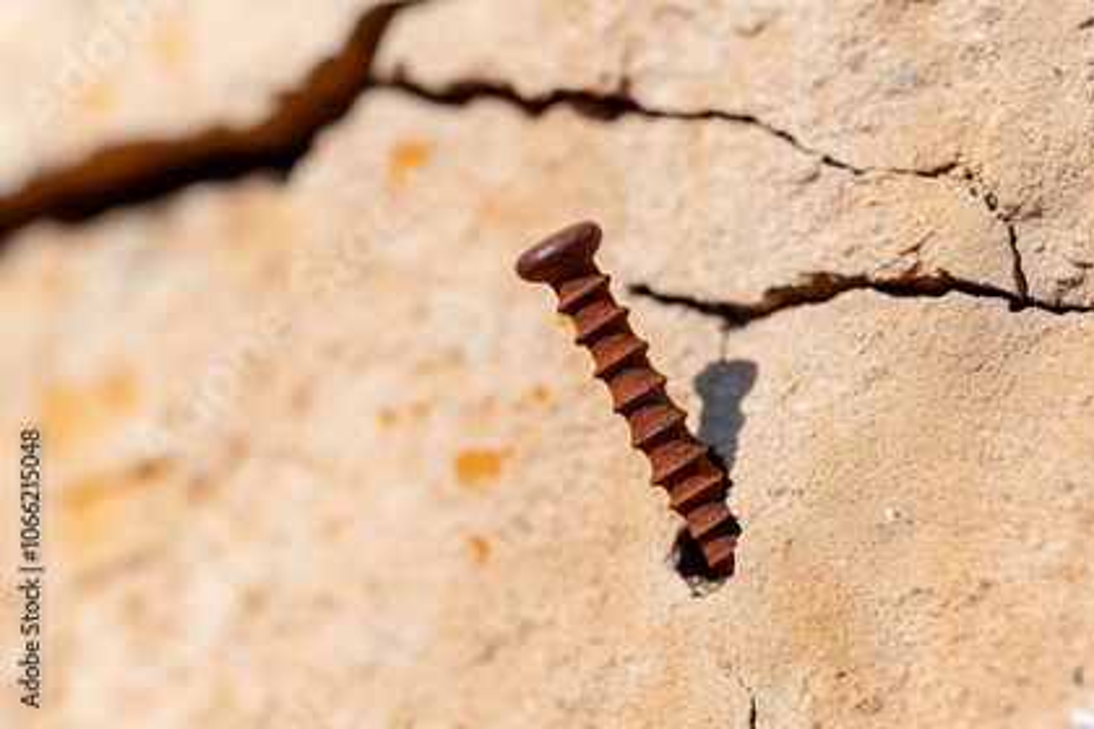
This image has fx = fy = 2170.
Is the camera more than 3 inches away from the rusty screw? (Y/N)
Y
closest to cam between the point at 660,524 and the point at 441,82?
point at 660,524
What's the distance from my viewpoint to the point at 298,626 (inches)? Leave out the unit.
9.3
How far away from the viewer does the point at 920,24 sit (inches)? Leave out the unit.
8.6
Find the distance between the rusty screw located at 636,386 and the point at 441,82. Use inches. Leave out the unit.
2.6
